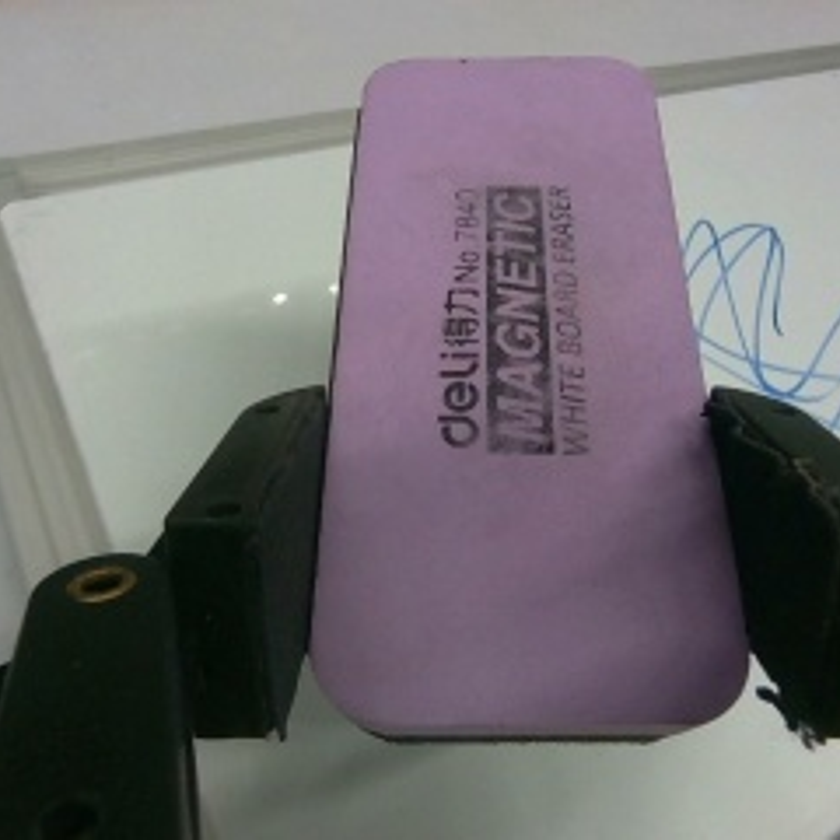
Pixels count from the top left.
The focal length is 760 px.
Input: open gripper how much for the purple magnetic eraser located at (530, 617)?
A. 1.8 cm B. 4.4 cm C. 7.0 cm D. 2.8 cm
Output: B
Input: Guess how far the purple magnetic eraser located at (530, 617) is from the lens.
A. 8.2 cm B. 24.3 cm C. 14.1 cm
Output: A
